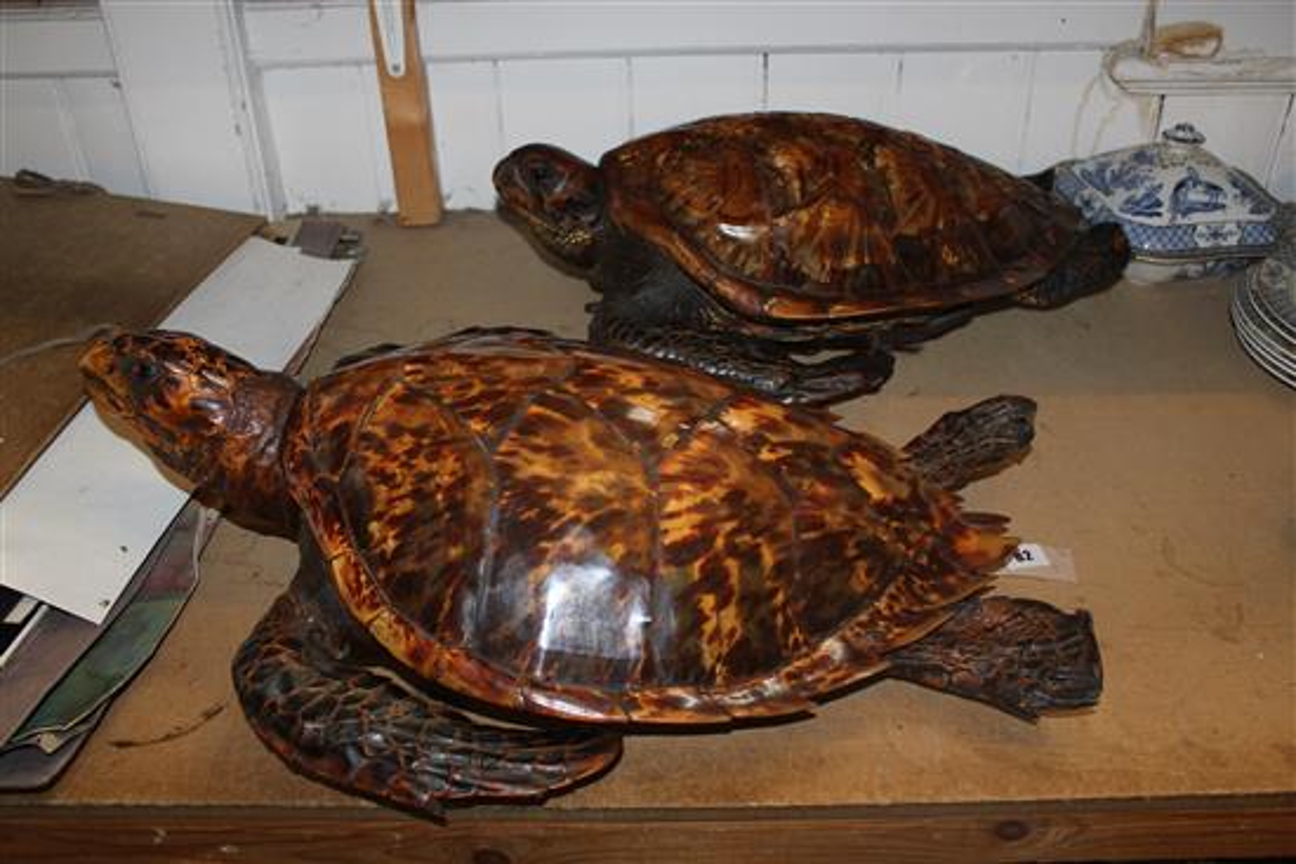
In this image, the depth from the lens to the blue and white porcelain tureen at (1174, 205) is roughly 172 cm.
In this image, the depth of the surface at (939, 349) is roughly 168 cm.
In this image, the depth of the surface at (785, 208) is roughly 153 cm.
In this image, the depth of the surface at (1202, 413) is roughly 157 cm.
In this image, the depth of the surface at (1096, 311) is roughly 175 cm.
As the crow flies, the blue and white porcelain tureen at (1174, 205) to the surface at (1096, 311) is 14 cm.
